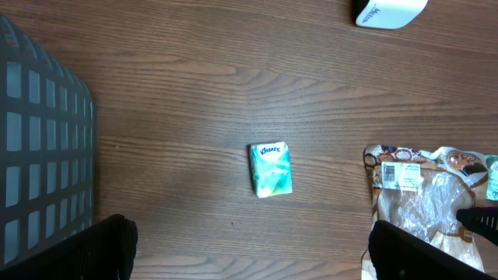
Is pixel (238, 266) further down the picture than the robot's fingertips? Yes.
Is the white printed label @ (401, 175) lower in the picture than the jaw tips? No.
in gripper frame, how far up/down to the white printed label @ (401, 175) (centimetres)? It's 15.3 cm down in the gripper's frame.
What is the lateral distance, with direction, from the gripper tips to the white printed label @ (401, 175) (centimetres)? That's 23.9 cm to the right.
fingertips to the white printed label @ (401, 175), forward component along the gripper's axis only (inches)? Estimated 10.4 in.
